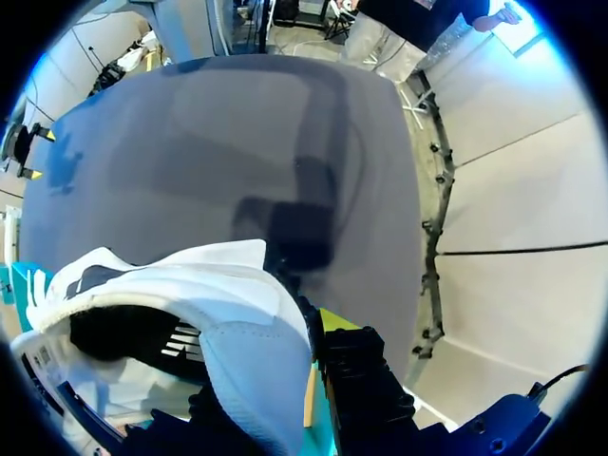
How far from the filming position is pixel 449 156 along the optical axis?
4.384 feet

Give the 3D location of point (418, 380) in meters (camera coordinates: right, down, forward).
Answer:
(0.919, 1.166, 1.061)

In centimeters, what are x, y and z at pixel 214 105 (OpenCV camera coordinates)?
(-19.3, -27.9, 34.7)

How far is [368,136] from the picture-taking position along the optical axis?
398mm

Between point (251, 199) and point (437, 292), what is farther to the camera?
point (437, 292)

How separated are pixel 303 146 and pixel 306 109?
0.330ft

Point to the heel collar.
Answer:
(242, 318)

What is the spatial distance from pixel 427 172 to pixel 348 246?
4.715ft

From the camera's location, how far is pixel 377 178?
39.1 centimetres

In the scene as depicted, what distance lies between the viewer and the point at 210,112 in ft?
1.130

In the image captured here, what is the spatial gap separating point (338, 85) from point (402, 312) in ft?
1.842

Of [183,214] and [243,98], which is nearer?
[183,214]

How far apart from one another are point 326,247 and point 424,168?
4.762 ft

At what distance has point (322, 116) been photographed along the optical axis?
38.5 centimetres

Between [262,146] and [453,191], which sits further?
[453,191]

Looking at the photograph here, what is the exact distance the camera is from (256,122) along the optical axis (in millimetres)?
359

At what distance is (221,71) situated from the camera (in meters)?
0.357

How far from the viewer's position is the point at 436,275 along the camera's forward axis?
48.45 inches
